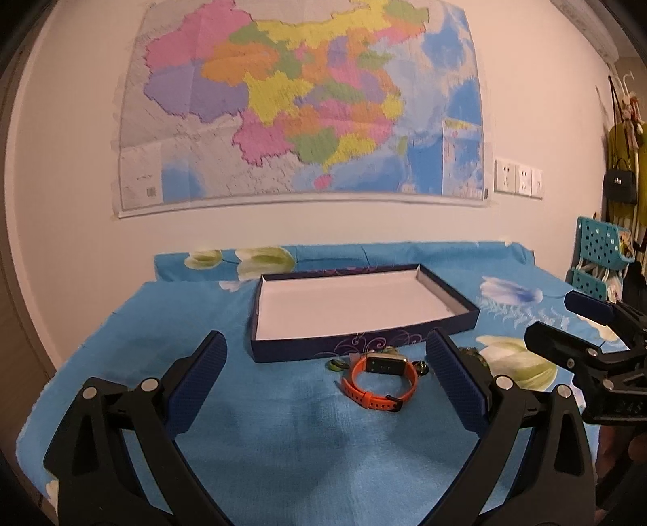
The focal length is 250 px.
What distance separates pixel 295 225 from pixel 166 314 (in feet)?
1.008

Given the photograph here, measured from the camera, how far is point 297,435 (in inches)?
6.66

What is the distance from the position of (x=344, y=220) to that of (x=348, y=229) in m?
0.022

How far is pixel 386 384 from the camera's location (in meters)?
0.224

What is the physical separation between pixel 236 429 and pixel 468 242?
620mm

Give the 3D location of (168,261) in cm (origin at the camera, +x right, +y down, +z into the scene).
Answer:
(-35.3, 0.2, 48.0)

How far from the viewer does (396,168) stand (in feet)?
1.624

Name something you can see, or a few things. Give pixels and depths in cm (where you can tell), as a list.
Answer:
- hanging bag (619, 186)
- orange watch (379, 382): 22.7 cm
- teal perforated rack (599, 259)
- shallow dark blue box (332, 351): 26.4 cm

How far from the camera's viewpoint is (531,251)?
61.0 cm

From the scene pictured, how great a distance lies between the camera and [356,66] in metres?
0.408

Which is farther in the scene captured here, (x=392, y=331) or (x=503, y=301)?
(x=503, y=301)

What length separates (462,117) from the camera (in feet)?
1.524

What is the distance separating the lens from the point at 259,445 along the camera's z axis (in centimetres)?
15.6

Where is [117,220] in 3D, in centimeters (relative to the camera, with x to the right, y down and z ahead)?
(-51.9, -10.0, 45.3)

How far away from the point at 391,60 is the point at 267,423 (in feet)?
2.167

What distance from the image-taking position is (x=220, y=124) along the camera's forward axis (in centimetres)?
42.5

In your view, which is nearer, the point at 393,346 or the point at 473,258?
the point at 393,346

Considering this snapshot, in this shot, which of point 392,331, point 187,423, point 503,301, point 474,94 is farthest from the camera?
point 474,94
